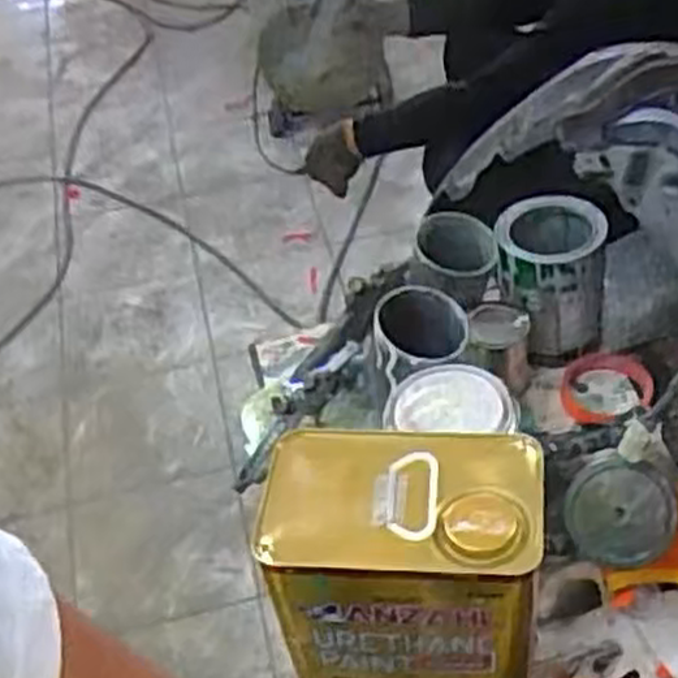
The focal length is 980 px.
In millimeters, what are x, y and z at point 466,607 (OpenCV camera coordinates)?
(74, 156, 552)

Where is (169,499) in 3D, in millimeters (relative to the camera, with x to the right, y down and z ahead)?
(-327, 320, 1963)

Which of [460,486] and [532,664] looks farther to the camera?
[532,664]

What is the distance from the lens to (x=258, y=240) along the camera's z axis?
8.226ft

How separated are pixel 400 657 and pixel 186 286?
1843 mm

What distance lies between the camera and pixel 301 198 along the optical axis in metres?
2.612

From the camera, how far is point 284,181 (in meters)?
2.728

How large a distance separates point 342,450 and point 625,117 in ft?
1.698

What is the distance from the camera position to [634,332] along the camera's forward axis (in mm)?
1032

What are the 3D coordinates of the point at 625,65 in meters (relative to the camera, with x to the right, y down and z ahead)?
(0.290, -0.270, 1.003)

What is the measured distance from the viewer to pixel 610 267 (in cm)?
107.2

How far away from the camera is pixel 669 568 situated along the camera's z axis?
767 millimetres

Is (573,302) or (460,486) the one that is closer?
(460,486)

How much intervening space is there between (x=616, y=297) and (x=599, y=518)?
38.0 cm

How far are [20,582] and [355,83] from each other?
2444 mm

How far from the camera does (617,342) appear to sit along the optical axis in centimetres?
104.2

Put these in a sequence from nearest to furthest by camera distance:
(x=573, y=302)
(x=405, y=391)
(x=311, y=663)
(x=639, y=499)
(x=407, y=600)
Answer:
(x=407, y=600) → (x=311, y=663) → (x=639, y=499) → (x=405, y=391) → (x=573, y=302)

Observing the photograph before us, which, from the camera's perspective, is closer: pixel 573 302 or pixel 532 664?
pixel 532 664

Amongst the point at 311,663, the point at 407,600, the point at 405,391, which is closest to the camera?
the point at 407,600

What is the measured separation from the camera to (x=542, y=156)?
1.091 meters

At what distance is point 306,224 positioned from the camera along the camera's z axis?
256.3 centimetres

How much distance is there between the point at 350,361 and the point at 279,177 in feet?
6.342

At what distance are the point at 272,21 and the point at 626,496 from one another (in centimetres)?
225.3
